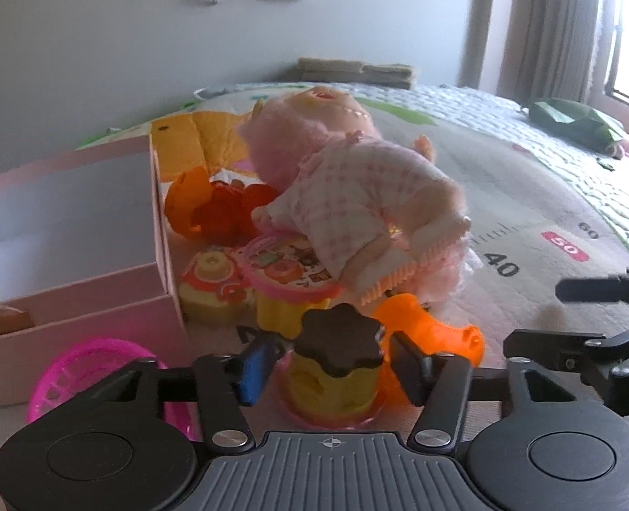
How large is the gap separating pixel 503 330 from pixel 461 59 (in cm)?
180.1

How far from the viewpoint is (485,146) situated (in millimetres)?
461

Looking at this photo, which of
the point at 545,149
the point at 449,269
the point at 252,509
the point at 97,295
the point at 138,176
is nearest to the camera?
the point at 252,509

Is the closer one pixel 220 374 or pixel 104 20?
pixel 220 374

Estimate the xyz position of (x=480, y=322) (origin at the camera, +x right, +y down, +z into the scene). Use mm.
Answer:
(108, 44, 204)

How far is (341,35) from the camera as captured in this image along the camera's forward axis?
1.109 metres

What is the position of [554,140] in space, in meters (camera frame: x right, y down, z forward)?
(0.685, -0.332, 0.773)

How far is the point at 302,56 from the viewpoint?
1.086 metres

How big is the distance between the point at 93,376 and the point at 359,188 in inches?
6.17

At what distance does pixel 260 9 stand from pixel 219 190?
1035 mm

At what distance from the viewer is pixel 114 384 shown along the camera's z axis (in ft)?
0.250

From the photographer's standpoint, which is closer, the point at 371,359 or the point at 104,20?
the point at 371,359

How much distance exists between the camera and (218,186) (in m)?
0.227

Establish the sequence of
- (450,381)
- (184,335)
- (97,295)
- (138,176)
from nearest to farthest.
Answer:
(450,381) < (97,295) < (184,335) < (138,176)

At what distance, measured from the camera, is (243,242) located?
0.759 ft

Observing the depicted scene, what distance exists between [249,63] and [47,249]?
1.006m

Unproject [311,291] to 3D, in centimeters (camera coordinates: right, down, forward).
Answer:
(-0.2, 1.7, 15.7)

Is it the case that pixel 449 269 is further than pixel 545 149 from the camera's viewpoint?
No

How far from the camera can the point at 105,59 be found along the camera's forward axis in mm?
753

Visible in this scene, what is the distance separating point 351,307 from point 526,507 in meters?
0.119

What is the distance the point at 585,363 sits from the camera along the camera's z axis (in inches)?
4.13

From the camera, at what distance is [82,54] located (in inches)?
27.56

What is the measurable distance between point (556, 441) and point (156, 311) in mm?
147
